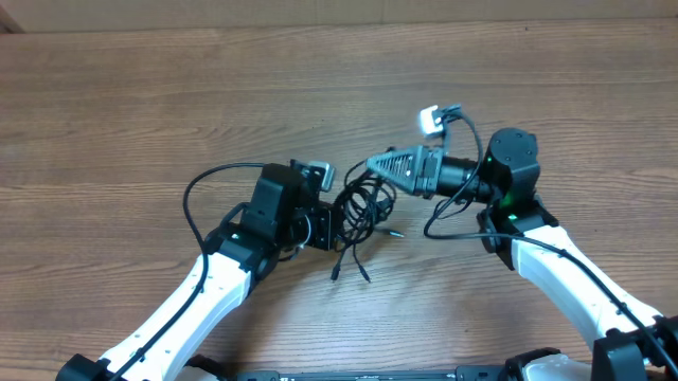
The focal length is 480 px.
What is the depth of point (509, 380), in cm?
69.4
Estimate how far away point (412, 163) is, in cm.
67.9
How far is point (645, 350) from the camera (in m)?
0.453
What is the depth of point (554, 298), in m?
0.542
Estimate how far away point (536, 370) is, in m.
0.641
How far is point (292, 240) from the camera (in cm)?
68.5
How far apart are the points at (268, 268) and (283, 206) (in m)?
0.083
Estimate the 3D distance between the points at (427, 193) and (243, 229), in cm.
24.8
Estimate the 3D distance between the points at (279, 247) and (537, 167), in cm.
33.1
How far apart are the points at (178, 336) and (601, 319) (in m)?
0.404
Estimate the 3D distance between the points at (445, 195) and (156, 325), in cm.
40.4
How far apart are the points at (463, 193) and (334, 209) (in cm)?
18.7
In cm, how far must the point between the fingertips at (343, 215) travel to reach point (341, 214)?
1.8
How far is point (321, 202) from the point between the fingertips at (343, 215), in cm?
8.5
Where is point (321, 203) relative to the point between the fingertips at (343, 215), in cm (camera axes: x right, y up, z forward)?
-3.5, 2.2, -8.1
